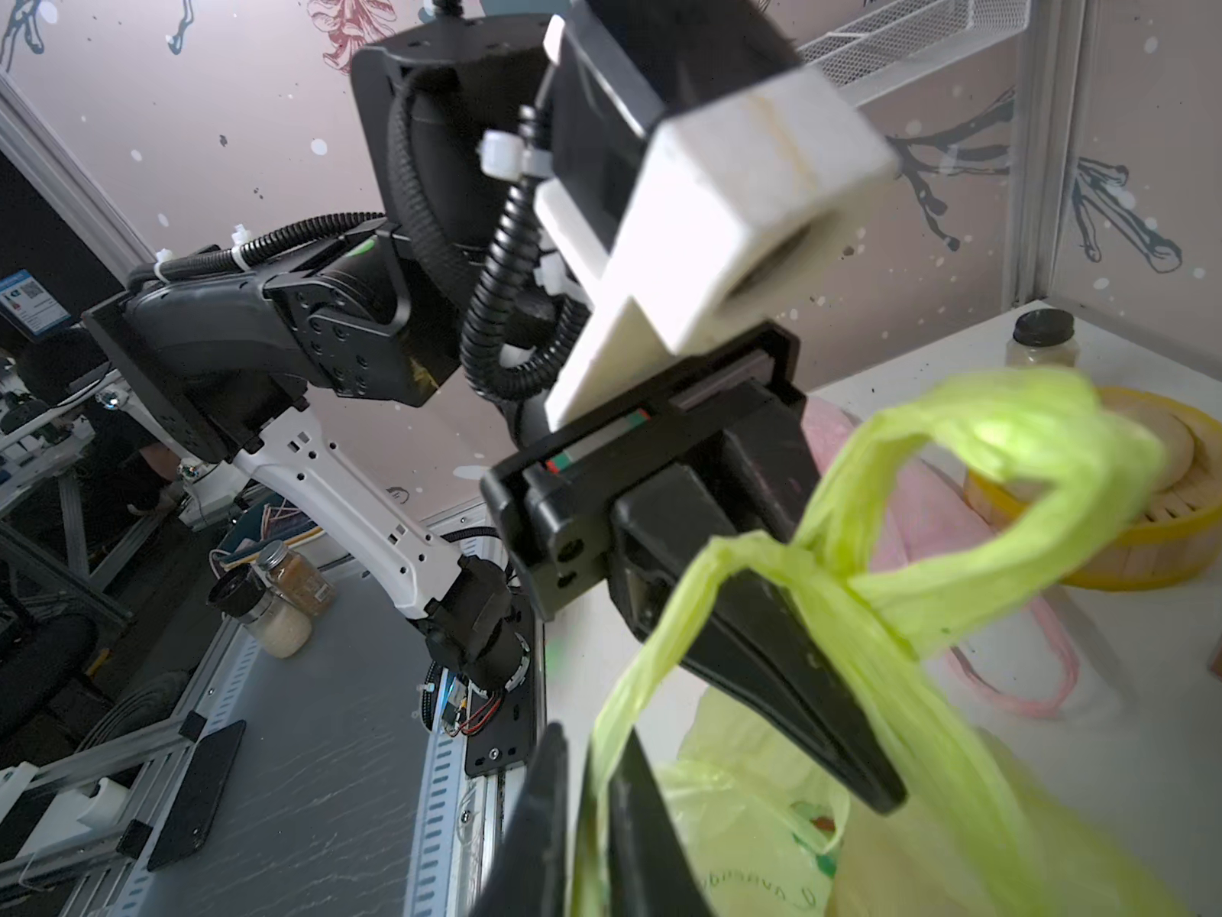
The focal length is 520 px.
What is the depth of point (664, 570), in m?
0.127
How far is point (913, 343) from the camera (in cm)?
75.5
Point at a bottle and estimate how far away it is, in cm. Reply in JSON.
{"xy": [295, 578], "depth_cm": 73.6}
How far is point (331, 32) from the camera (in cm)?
51.7
